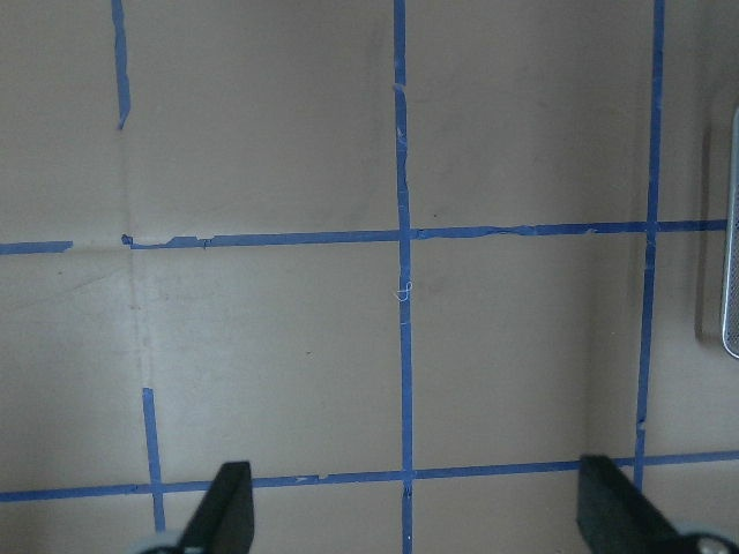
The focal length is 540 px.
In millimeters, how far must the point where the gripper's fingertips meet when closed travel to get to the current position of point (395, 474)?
398

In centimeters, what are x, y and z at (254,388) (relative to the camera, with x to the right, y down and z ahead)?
(-11.2, 10.6, 51.3)

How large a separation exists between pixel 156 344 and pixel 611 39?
0.502 m

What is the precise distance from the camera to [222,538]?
0.117 m

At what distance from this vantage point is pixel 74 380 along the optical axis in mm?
502

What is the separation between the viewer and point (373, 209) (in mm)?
495

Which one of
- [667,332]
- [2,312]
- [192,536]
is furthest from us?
[667,332]

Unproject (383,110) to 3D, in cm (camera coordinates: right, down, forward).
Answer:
(1.1, -15.0, 48.2)

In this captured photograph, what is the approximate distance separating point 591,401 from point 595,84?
302 millimetres

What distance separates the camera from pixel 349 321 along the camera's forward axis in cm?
50.8

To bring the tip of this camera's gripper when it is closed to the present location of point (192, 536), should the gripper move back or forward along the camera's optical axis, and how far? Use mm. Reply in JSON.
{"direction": "back", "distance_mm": 49}

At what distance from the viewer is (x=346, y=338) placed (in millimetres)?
511

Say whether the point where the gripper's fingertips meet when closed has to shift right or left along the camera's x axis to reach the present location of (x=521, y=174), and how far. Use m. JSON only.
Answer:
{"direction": "right", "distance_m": 0.127}

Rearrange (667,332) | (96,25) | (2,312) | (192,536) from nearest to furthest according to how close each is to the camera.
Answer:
1. (192,536)
2. (96,25)
3. (2,312)
4. (667,332)

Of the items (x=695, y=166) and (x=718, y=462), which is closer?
(x=695, y=166)

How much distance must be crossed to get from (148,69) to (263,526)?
443 millimetres

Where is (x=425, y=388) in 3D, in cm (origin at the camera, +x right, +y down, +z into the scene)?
(5.2, 10.8, 52.2)

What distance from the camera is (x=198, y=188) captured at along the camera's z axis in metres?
0.483

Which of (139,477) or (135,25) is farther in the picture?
(139,477)

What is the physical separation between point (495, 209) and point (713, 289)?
0.761 feet

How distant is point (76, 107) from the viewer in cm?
46.7

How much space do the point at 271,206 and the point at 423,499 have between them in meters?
0.325

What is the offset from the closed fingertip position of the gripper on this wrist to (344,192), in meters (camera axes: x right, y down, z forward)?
(-0.037, -0.135, 0.331)

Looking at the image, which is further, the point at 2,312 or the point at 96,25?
the point at 2,312

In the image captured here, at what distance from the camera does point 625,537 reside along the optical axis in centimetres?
11.8

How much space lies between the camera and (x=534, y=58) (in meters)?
0.483
